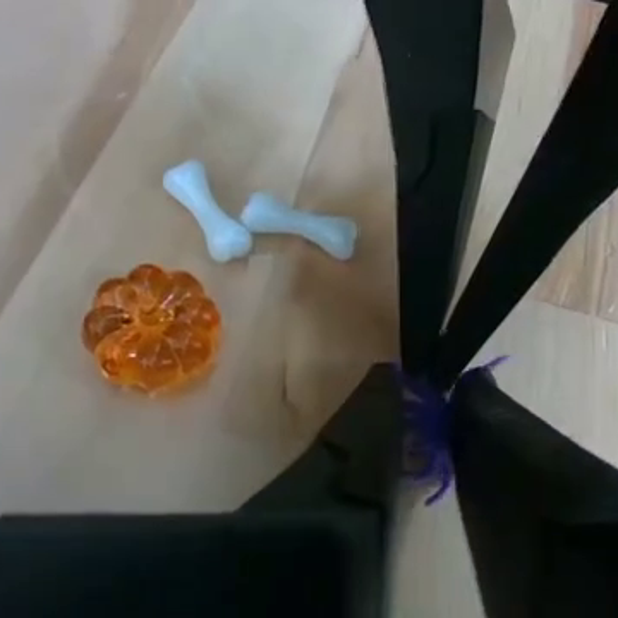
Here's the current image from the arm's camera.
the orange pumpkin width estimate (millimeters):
20
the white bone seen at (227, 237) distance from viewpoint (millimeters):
103
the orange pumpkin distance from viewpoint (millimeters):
90
